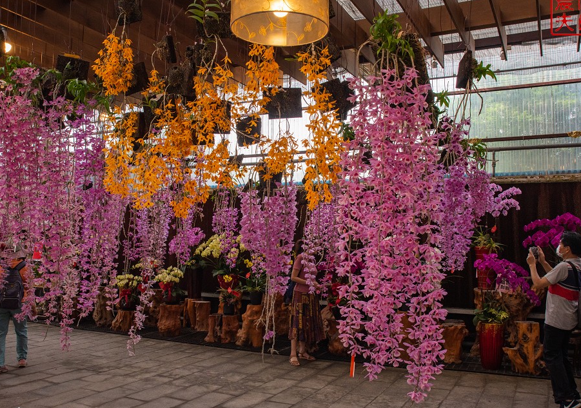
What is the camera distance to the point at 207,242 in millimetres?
6854

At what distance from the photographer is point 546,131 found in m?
6.05

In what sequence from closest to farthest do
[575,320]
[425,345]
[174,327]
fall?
[425,345], [575,320], [174,327]

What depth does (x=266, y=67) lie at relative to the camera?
10.9ft

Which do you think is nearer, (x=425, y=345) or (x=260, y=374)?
(x=425, y=345)

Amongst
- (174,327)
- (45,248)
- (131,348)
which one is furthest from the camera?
(174,327)

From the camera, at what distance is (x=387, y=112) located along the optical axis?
7.90ft

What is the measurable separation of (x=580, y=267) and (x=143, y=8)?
14.3 feet

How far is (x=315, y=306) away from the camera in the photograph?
5.35m

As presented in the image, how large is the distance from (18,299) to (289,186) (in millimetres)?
3077

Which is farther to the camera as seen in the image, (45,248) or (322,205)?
(322,205)

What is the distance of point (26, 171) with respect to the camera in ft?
12.9

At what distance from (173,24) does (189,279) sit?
3889 mm

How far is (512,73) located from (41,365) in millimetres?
6639

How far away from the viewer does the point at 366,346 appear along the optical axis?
18.8ft

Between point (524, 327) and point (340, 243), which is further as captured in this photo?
point (524, 327)

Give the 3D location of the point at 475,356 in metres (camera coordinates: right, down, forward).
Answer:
(2.08, 1.71, 5.41)

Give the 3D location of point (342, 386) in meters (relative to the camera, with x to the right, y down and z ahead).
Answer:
(0.48, 1.67, 4.36)

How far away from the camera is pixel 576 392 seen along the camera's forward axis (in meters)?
3.47

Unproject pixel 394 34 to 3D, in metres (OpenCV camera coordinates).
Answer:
(0.58, -0.95, 2.70)

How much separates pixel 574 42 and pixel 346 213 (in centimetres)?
521

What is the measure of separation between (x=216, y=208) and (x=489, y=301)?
11.4 ft

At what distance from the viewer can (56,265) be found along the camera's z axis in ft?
12.6
